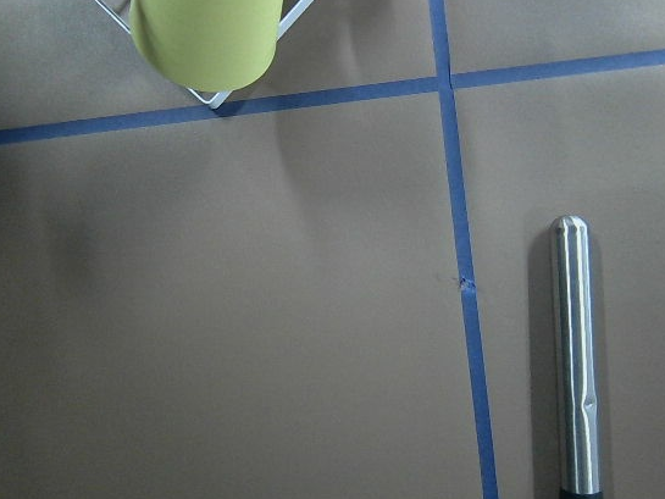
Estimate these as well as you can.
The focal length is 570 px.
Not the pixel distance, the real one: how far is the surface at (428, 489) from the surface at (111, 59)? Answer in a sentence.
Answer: The distance is about 36 cm.
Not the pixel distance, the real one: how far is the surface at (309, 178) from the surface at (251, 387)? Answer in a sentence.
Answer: The distance is about 14 cm.
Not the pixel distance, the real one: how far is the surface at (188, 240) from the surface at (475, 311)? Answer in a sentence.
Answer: The distance is about 20 cm.
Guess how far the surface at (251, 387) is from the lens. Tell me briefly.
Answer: Roughly 38 cm.
